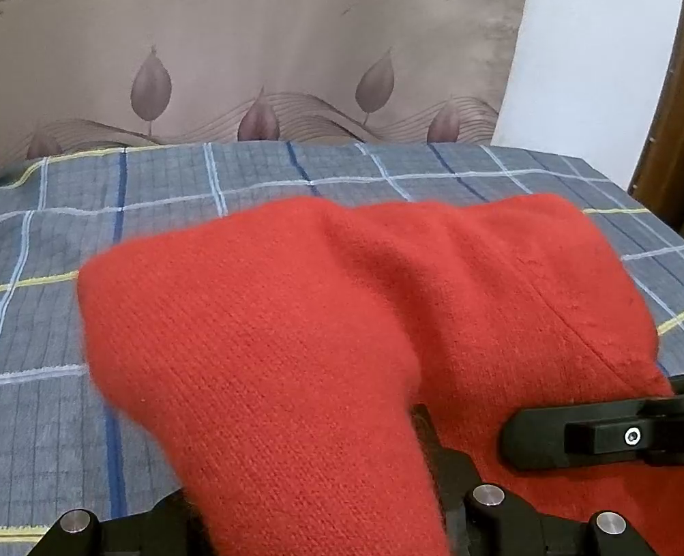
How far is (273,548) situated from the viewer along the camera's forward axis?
5.9 cm

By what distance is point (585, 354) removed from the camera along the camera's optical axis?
11.1cm

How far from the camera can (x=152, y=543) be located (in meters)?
0.060

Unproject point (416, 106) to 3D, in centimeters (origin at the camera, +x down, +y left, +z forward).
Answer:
(-24.7, -10.6, 56.5)

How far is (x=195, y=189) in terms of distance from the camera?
43.6 cm

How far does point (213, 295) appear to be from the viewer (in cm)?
8.4

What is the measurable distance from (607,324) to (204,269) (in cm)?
12.3

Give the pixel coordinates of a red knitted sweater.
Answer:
[313, 333]

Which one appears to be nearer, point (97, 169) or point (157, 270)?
point (157, 270)

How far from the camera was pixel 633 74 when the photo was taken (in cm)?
63.9

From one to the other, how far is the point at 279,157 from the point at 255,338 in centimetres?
45.6

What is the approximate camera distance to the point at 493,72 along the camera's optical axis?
1.851 feet

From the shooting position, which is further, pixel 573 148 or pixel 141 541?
pixel 573 148

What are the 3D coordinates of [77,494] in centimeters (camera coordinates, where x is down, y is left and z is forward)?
(10.6, 13.3, 15.8)

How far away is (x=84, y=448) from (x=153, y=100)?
42.0cm

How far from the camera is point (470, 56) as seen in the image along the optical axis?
0.534 m

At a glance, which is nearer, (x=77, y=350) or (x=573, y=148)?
(x=77, y=350)

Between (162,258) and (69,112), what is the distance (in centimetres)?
46.8
